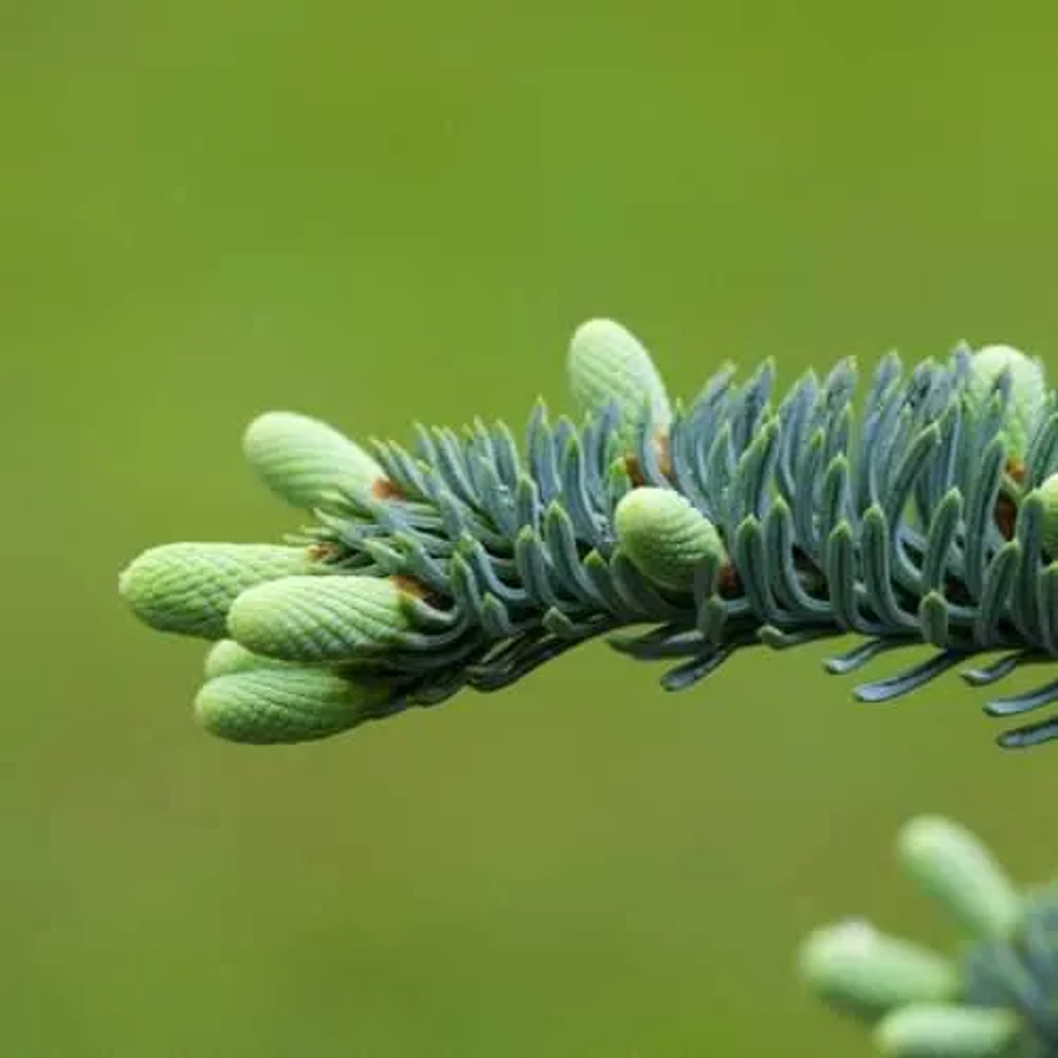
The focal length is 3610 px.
The z-distance from the camera to the pale green cone at (x=204, y=582) is 39.7 cm.
The pale green cone at (x=204, y=582) is roughly 1.0 cm across.
The longest side of the pale green cone at (x=204, y=582) is approximately 2.1 cm.
